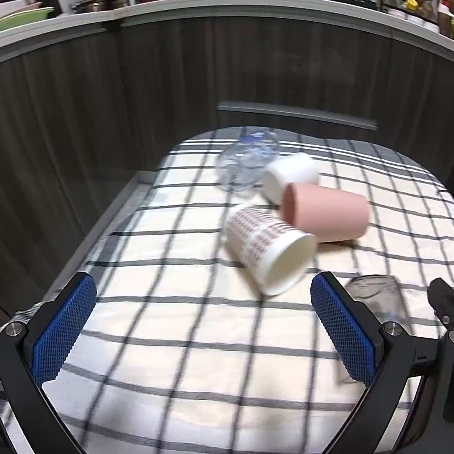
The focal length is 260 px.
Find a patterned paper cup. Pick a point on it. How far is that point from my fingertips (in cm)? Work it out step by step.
Where the fingertips would meet: pixel (202, 268), depth ≈ 13.1 cm
Patterned paper cup: pixel (275, 252), depth ≈ 22.4 cm
Ahead = object depth - fingertip depth = 22.4 - 13.1 = 9.3 cm
Right of the fingertips ≈ 6.5 cm
Down from the fingertips ≈ 1.2 cm
Straight-line distance = √(ahead² + right² + down²) = √(9.3² + 6.5² + 1.2²) = 11.4 cm
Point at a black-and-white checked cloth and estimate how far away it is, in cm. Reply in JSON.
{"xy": [184, 366], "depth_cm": 20.0}
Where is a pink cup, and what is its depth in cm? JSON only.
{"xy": [336, 215], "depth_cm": 27.0}
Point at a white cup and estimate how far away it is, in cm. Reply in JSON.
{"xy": [299, 167], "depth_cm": 33.5}
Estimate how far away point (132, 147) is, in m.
1.10
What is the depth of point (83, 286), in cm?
9.3
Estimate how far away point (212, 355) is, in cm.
20.9
